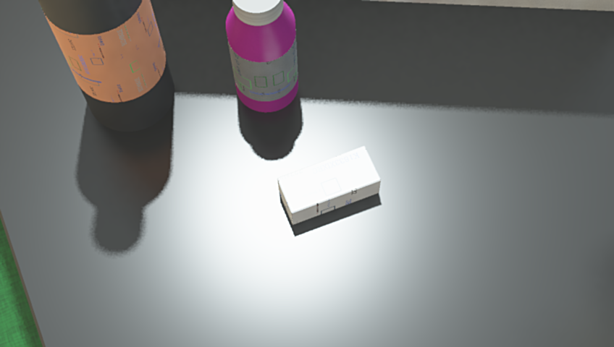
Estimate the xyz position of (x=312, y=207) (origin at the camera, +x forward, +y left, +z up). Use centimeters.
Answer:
(56.1, -0.3, -2.2)

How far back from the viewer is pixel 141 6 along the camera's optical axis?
0.511 meters

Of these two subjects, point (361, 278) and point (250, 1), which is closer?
point (250, 1)

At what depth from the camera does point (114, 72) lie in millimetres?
538

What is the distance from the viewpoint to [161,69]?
572 mm

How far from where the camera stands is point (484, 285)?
55.4 cm

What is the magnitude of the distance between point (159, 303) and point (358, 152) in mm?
156

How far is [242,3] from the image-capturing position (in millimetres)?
520

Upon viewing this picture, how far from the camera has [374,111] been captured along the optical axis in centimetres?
60.9

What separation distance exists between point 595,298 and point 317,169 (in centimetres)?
18.9

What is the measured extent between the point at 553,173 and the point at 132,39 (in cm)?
28.2

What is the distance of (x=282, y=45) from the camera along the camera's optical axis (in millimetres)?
545

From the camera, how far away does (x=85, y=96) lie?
23.00 inches

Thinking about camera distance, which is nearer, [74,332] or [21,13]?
[74,332]

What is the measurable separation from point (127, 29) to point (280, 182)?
13.4 cm

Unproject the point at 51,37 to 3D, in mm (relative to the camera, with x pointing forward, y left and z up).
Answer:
(639, 182, 97)
